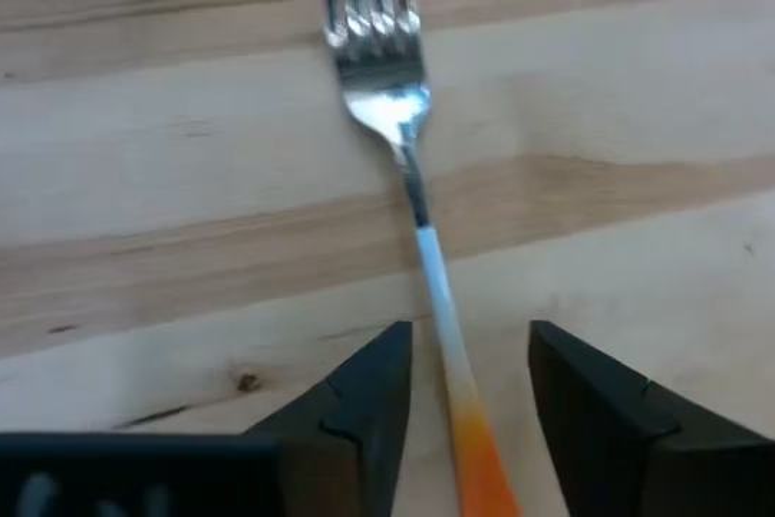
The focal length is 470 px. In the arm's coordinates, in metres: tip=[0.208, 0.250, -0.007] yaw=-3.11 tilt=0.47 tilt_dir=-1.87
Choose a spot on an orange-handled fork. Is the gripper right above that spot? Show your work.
Orange-handled fork: at (404, 144)
Going straight down, the gripper lands at: (472, 341)
Offset right in the image ≈ -0.017 m
Offset up in the image ≈ 0.048 m
Image right, in the arm's axes = (cos(yaw), sin(yaw)) = (cos(-3.11), sin(-3.11)) = (-1.000, -0.032)
Image up, in the arm's axes = (-sin(yaw), cos(yaw)) = (0.032, -1.000)
Move = offset right · image right + offset up · image up = -0.017 · (-1.000, -0.032) + 0.048 · (0.032, -1.000) = (0.019, -0.047) m
New position = tip + move = (0.208, 0.250) + (0.019, -0.047) = (0.227, 0.203) m
Length of the move = √(0.019² + (-0.047)²) = 0.051 m
Lined up (within 0.02 m)? 0.051 ≥ 0.02, so no
